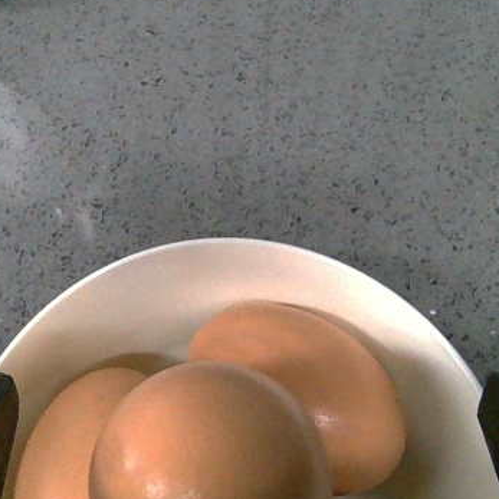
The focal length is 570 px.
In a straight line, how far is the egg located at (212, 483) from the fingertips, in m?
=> 0.023m, roughly.
